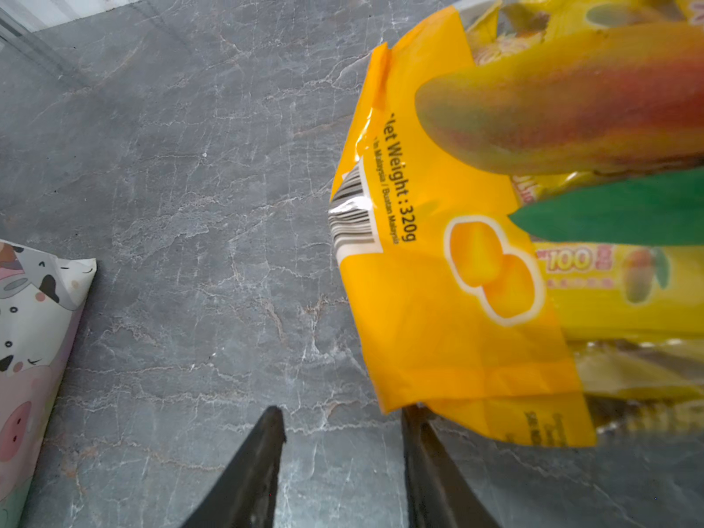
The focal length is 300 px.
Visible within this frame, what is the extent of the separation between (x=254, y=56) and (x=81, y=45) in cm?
29.4

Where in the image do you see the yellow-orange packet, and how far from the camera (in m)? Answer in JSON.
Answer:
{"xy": [445, 302], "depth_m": 0.093}

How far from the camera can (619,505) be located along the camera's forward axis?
0.110 metres

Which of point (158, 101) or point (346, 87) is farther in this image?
point (158, 101)

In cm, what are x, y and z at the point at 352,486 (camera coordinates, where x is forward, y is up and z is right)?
(13.6, -9.2, 0.0)

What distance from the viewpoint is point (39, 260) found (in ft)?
0.621

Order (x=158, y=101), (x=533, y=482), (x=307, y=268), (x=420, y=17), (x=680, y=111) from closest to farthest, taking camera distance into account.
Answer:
(x=680, y=111) → (x=533, y=482) → (x=307, y=268) → (x=420, y=17) → (x=158, y=101)

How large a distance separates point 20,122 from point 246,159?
1.205 ft

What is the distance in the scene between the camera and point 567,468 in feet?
0.382

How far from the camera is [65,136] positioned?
0.983ft

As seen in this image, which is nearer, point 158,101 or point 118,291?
point 118,291

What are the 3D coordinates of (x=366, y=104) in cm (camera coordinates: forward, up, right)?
(11.4, 5.8, 0.5)

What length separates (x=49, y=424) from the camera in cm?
19.9

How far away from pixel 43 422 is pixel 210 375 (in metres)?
0.132

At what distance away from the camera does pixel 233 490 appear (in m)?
0.064

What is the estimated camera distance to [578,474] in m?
0.115

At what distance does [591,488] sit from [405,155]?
5.10 inches

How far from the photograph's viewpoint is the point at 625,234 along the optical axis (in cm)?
8.0
